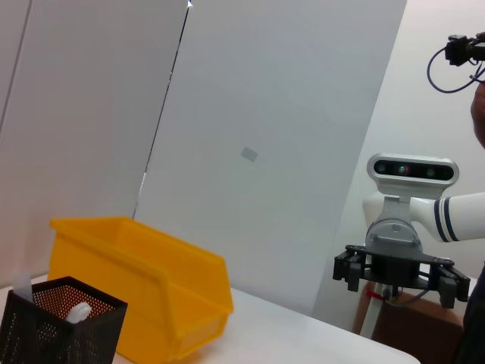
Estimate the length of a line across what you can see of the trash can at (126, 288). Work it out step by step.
Physical size ~ 24.0 cm
Endpoints: (50, 257), (224, 328)
Size in the image = sqrt((224 - 50)**2 + (328 - 257)**2) = 188 px
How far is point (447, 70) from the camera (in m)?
2.569
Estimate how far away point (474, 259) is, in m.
2.605
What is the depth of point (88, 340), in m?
0.378
